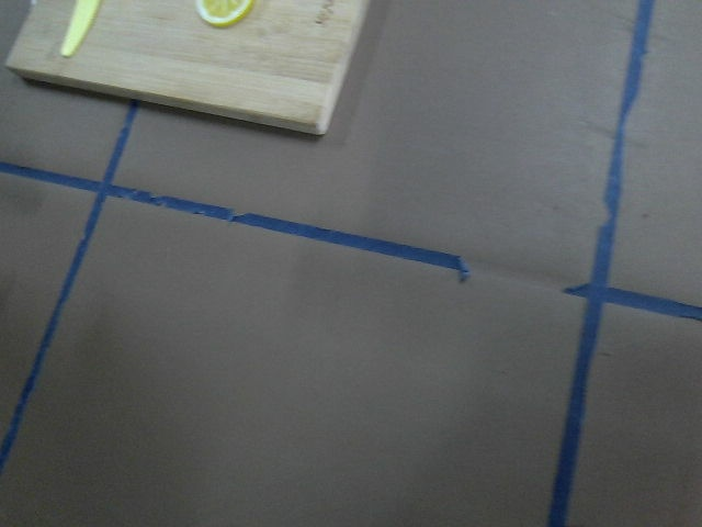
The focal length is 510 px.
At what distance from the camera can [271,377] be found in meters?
0.359

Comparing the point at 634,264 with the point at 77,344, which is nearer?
the point at 634,264

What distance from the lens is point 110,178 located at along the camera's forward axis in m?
0.434

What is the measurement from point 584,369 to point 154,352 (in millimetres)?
302

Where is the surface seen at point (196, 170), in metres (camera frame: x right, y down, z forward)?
(-0.127, -0.075, 0.416)

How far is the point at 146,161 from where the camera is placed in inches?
16.92

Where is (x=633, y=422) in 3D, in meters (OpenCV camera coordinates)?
(0.168, 0.096, 0.302)

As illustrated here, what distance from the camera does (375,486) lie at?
0.325 meters

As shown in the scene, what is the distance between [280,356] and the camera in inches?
14.23

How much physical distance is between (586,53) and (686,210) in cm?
13.2

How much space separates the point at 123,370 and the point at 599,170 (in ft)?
1.223

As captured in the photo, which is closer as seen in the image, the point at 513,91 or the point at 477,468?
the point at 477,468

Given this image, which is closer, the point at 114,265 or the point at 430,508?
the point at 430,508

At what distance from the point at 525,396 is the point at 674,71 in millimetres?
245

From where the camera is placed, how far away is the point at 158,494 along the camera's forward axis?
1.168ft

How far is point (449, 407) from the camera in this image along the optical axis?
0.327 m

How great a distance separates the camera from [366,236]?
0.368 meters

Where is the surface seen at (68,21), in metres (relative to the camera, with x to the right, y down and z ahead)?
(-0.266, -0.225, 0.473)

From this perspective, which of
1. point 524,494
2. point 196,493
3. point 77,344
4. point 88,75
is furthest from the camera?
point 88,75

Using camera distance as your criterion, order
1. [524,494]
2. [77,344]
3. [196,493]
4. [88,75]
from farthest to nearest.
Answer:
1. [88,75]
2. [77,344]
3. [196,493]
4. [524,494]

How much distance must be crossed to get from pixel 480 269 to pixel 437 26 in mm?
198

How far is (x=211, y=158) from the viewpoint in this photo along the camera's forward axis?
0.415 m

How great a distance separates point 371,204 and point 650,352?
20.5 cm
